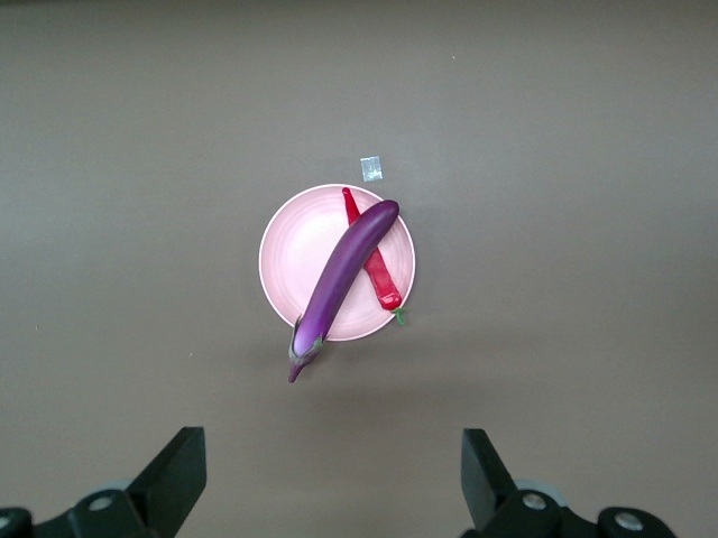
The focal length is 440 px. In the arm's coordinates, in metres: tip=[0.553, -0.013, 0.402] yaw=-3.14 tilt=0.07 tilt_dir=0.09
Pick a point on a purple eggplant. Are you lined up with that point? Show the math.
Purple eggplant: pixel (362, 235)
Going straight down, the gripper lands at: (375, 295)
Gap right in the image ≈ -0.014 m
Gap up in the image ≈ 0.074 m
Image right, in the arm's axes = (cos(yaw), sin(yaw)) = (cos(-3.14), sin(-3.14)) = (-1.000, -0.002)
Image up, in the arm's axes = (-sin(yaw), cos(yaw)) = (0.002, -1.000)
Move = gap right * image right + gap up * image up = -0.014 * (-1.000, -0.002) + 0.074 * (0.002, -1.000) = (0.014, -0.074) m
Target = tip + move = (0.553, -0.013) + (0.014, -0.074) = (0.567, -0.087) m
Length of the move = sqrt(0.014^2 + (-0.074)^2) = 0.075 m
Lined up (within 0.02 m)? 0.075 >= 0.02, so no
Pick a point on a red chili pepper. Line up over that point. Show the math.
Red chili pepper: pixel (385, 288)
Going straight down, the gripper lands at: (375, 295)
Gap right in the image ≈ 0.012 m
Gap up in the image ≈ 0.009 m
Image right, in the arm's axes = (cos(yaw), sin(yaw)) = (cos(-3.14), sin(-3.14)) = (-1.000, -0.002)
Image up, in the arm's axes = (-sin(yaw), cos(yaw)) = (0.002, -1.000)
Move = gap right * image right + gap up * image up = 0.012 * (-1.000, -0.002) + 0.009 * (0.002, -1.000) = (-0.012, -0.009) m
Target = tip + move = (0.553, -0.013) + (-0.012, -0.009) = (0.541, -0.022) m
Length of the move = sqrt((-0.012)^2 + (-0.009)^2) = 0.015 m
Lined up to begin with (within 0.02 m)? 0.015 < 0.02, so yes
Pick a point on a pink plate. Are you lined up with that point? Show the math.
Pink plate: pixel (303, 232)
Going straight down, the gripper lands at: (375, 295)
Gap right in the image ≈ -0.095 m
Gap up in the image ≈ 0.079 m
Image right, in the arm's axes = (cos(yaw), sin(yaw)) = (cos(-3.14), sin(-3.14)) = (-1.000, -0.002)
Image up, in the arm's axes = (-sin(yaw), cos(yaw)) = (0.002, -1.000)
Move = gap right * image right + gap up * image up = -0.095 * (-1.000, -0.002) + 0.079 * (0.002, -1.000) = (0.095, -0.079) m
Target = tip + move = (0.553, -0.013) + (0.095, -0.079) = (0.648, -0.092) m
Length of the move = sqrt(0.095^2 + (-0.079)^2) = 0.124 m
Lined up (within 0.02 m)? 0.124 >= 0.02, so no
